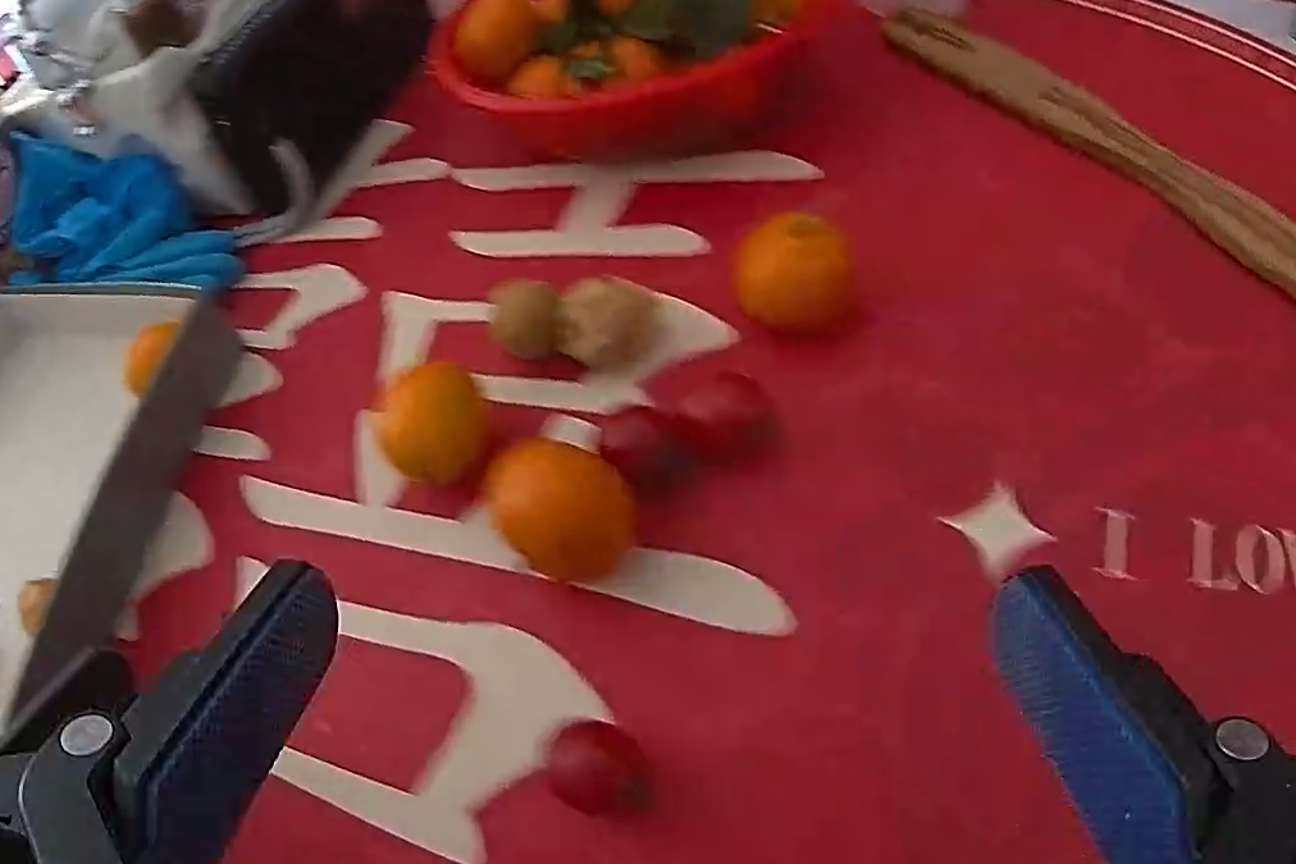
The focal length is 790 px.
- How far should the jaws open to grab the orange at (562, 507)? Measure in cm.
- About 3.9 cm, judging by the image.
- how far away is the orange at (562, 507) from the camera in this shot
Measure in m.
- 0.182 m or so.
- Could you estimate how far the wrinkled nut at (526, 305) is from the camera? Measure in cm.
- It's 24.1 cm away.
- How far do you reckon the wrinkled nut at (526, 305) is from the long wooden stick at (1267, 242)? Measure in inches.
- Approximately 9.7 in.
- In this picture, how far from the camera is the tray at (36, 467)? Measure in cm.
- It's about 27.9 cm away.
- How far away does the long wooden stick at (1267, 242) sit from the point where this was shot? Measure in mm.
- About 206 mm from the camera.
